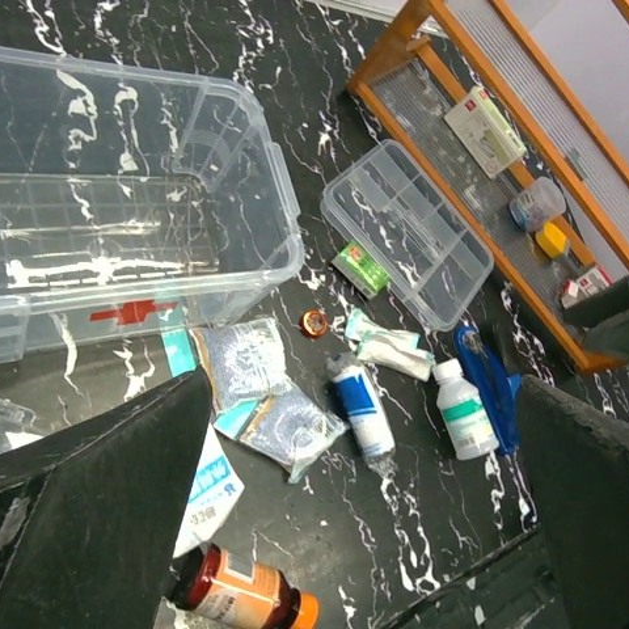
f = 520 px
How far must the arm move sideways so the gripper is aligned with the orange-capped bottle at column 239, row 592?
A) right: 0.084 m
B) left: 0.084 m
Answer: B) left: 0.084 m
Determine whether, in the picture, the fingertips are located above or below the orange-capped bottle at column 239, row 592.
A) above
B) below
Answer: A) above
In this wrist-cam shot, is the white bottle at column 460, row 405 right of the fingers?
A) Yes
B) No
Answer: A) Yes
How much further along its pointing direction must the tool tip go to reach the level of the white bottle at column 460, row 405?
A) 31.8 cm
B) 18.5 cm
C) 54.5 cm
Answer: B) 18.5 cm
